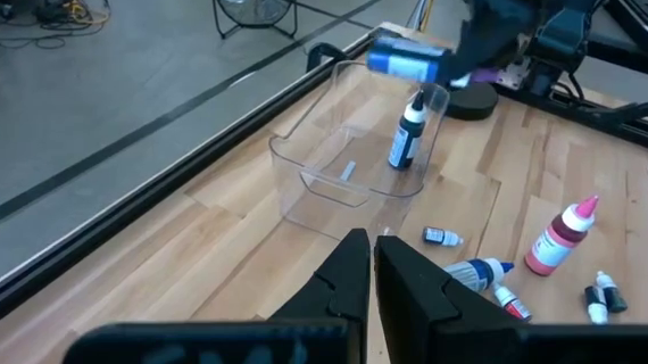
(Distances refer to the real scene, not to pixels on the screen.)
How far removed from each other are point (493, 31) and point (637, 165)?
0.498 m

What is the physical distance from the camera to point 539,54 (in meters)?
0.648

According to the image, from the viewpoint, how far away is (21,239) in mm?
1356

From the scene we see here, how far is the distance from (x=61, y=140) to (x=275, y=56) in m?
1.327

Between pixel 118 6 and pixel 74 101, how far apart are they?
4.064 feet

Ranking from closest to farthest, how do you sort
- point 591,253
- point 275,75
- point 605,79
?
point 591,253 < point 605,79 < point 275,75

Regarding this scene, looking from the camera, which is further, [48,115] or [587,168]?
[48,115]

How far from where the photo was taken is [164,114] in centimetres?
195.8

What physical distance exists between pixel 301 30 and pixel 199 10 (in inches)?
31.90

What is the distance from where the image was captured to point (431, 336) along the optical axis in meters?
0.059

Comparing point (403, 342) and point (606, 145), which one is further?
point (606, 145)

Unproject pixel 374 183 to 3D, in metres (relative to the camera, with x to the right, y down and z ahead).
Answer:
(0.071, 0.002, 0.513)

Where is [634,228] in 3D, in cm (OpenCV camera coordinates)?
(43.7, 6.5, 49.2)

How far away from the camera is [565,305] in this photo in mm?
398

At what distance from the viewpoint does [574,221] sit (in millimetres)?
357

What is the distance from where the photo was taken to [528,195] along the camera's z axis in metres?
0.523

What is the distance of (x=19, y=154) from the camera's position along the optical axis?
1659mm

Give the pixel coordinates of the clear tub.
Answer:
(349, 160)
